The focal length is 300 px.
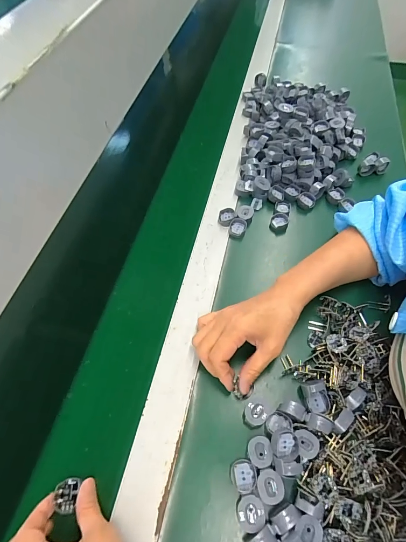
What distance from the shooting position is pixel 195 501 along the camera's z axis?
289mm

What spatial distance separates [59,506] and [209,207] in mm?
418

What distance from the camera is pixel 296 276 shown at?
0.357 meters

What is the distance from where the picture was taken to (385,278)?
1.227 ft

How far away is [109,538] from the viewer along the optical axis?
25.6 cm

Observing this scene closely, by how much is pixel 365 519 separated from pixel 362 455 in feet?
0.165

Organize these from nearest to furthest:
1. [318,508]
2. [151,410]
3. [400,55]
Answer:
1. [318,508]
2. [151,410]
3. [400,55]

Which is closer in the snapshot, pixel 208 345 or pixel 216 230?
pixel 208 345

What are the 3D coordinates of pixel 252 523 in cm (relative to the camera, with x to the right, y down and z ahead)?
(4.7, 23.3, 26.9)

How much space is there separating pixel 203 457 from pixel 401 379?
0.218m

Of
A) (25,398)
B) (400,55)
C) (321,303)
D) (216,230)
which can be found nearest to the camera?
(321,303)

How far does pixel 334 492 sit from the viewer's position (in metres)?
0.265

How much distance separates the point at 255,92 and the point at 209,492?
28.52 inches

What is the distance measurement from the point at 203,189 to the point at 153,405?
1.318ft

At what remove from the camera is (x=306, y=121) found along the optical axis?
0.570 metres

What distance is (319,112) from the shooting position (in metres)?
0.577

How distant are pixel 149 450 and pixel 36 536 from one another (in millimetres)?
110

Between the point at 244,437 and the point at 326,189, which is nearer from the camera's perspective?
the point at 244,437

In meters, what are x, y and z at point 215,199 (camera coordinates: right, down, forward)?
(0.023, -0.119, 0.519)

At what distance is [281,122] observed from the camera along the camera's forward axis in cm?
58.6

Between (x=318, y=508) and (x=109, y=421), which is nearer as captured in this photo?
(x=318, y=508)

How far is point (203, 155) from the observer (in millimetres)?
607

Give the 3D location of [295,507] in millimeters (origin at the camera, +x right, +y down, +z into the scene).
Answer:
(86, 216, 264)
